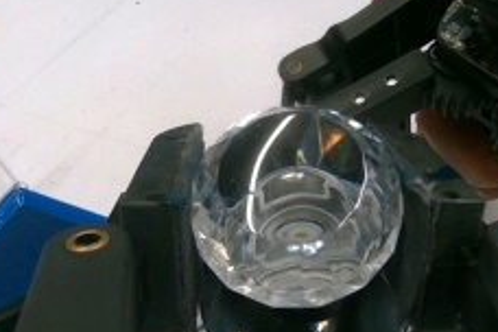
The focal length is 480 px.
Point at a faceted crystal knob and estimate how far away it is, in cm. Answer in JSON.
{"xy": [295, 191], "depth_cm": 8.6}
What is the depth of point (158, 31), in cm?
36.9
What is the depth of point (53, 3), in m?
0.385
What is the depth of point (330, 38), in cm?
14.9
